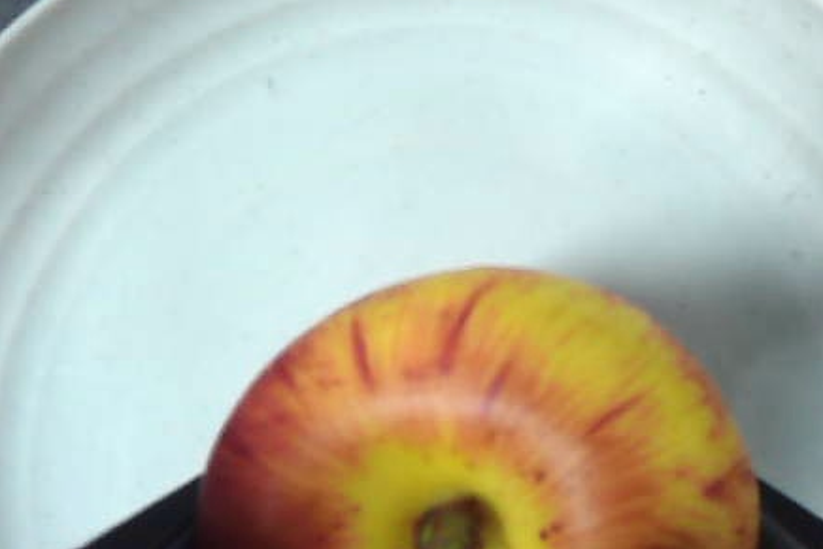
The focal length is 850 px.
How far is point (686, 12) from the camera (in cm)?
14.8
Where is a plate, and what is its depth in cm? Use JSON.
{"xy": [342, 83], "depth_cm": 16.0}
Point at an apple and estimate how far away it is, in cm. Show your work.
Pixel: (482, 489)
Endpoints: (199, 517), (757, 517)
Span in pixels = 757 - 199 = 558 px
Actual span ≈ 6.3 cm
Depth = focal length × actual span / span in pixels = 850 × 6.3 / 558 = 9.6 cm
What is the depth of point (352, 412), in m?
0.090
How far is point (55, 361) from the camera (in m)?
0.156
